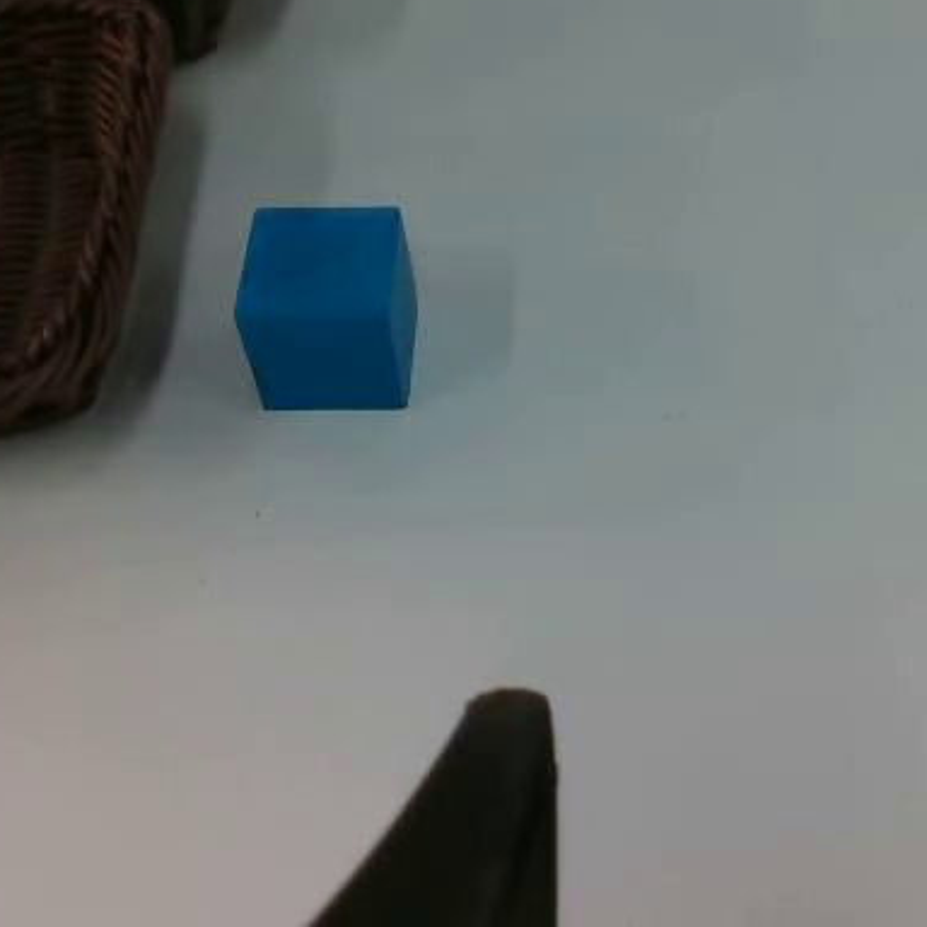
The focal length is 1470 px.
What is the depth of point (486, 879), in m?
0.083
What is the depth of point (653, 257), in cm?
54.7
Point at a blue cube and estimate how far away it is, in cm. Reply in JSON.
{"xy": [329, 305], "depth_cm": 46.5}
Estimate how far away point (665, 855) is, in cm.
40.0
